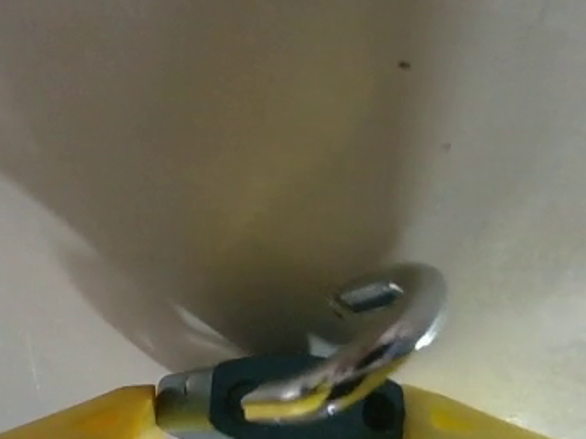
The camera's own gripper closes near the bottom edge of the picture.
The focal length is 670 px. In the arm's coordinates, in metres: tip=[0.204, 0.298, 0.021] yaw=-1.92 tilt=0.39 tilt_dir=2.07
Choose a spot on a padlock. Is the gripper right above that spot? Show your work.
Padlock: pixel (293, 403)
Spot straight below the gripper: (287, 372)
Gap right in the image ≈ 0.004 m
Gap up in the image ≈ 0.016 m (measured parallel to the ground, though from here the point appears below the landing spot)
Image right, in the arm's axes = (cos(yaw), sin(yaw)) = (cos(-1.92), sin(-1.92)) = (-0.342, -0.940)
Image up, in the arm's axes = (-sin(yaw), cos(yaw)) = (0.940, -0.342)
Move = gap right × image right + gap up × image up = 0.004 × (-0.342, -0.940) + 0.016 × (0.940, -0.342) = (0.014, -0.009) m
Target = tip + move = (0.204, 0.298) + (0.014, -0.009) = (0.218, 0.289) m
Length of the move = √(0.014² + (-0.009)²) = 0.017 m
Lined up (within 0.02 m)? 0.017 < 0.02, so yes
